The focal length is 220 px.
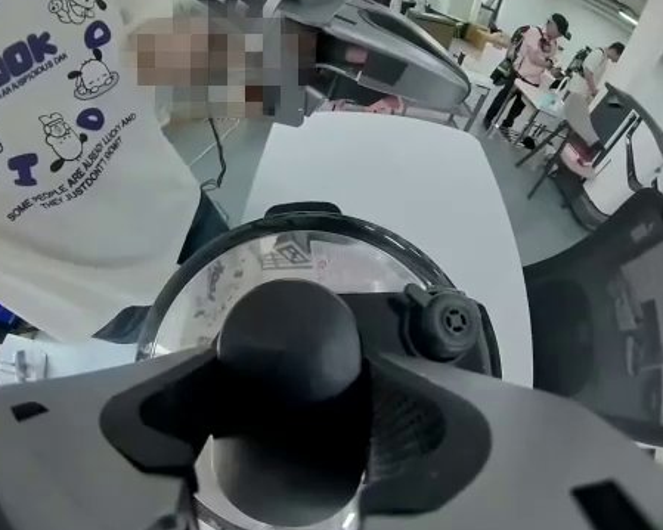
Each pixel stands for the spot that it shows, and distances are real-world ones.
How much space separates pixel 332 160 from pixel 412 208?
0.756 ft

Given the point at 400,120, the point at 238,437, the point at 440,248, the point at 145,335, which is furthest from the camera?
the point at 400,120

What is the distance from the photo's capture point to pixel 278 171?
1.676ft

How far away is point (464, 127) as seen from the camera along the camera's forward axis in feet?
6.77

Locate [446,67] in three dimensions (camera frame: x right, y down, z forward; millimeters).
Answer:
(80, -122, 106)

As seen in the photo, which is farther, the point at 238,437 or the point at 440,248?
the point at 440,248

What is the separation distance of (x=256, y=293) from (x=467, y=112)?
2.89 m

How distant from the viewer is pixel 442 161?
0.55 metres

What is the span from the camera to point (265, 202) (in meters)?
0.47

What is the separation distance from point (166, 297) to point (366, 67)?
0.21m

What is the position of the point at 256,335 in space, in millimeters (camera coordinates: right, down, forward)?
(-33, 33, 95)

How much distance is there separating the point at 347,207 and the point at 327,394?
0.43 metres

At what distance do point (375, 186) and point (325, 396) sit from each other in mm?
487

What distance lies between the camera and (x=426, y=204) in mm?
492

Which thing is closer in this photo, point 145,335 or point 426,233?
point 145,335

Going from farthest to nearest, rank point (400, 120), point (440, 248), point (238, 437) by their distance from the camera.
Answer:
1. point (400, 120)
2. point (440, 248)
3. point (238, 437)

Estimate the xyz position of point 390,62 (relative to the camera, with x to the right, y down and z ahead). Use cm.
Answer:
(4.0, -11.8, 10.2)

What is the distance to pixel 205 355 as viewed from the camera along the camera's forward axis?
0.09 metres

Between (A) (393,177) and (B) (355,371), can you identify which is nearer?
(B) (355,371)

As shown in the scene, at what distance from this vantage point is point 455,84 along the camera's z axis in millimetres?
111

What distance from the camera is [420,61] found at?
0.328 ft

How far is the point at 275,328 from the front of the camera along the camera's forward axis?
0.317 ft
